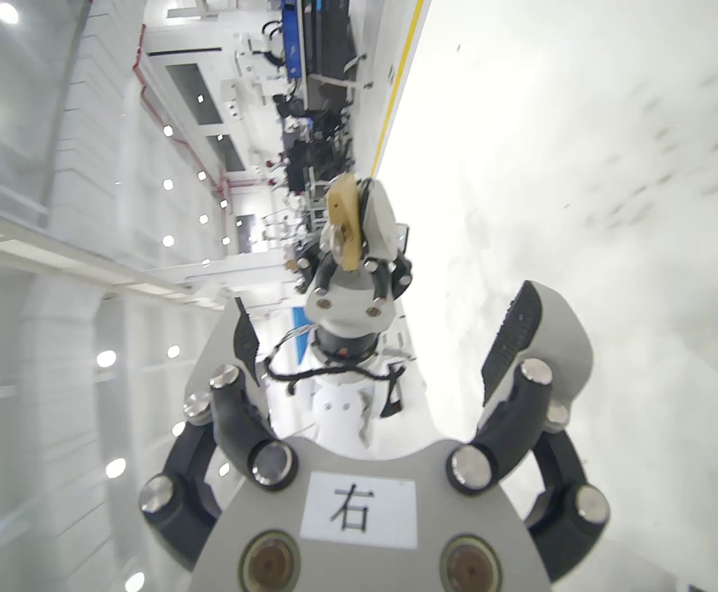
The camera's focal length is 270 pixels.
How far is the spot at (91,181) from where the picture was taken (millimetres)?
About 2895 millimetres from the camera.
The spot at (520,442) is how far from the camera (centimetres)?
6.3 centimetres from the camera.
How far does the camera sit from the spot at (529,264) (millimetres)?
Looks like 239 millimetres.
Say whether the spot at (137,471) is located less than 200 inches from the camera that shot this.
yep
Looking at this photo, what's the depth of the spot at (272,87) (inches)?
It's roughly 159.2 inches from the lens.
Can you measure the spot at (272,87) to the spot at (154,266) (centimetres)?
Straight line: 327.2 centimetres.
